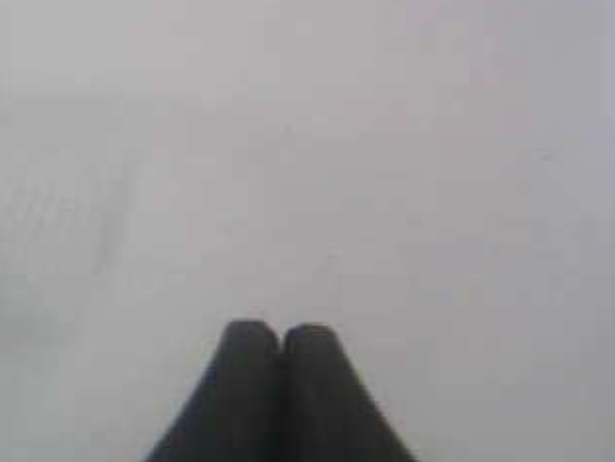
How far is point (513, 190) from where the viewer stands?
1.357 feet

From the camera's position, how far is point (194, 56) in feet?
1.62

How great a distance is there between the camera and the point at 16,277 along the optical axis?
1.196 feet

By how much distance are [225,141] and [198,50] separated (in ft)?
0.28

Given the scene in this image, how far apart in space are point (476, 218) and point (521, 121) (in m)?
0.08

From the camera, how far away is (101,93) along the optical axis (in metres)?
0.46

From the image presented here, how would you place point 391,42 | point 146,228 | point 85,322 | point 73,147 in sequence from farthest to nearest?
point 391,42, point 73,147, point 146,228, point 85,322

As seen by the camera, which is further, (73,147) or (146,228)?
(73,147)

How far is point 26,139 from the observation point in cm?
43.3

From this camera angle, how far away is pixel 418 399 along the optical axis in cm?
32.6

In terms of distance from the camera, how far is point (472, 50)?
1.658ft

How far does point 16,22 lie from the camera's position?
51.6cm

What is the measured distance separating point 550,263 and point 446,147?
0.08 metres

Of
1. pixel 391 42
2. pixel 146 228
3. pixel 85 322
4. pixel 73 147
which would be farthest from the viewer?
pixel 391 42

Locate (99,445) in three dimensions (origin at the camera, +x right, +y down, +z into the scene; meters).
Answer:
(-0.065, 0.066, 0.309)

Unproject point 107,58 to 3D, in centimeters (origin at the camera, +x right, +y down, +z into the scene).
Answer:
(-10.3, -8.8, 48.9)

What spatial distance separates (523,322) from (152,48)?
0.818ft

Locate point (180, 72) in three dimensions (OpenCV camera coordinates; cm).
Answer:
(-6.4, -8.0, 48.1)

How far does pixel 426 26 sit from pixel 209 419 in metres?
0.46

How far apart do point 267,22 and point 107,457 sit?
0.29 m

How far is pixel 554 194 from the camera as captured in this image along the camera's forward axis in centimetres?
41.2

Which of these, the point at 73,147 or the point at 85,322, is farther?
the point at 73,147

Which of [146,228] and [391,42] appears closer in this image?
[146,228]
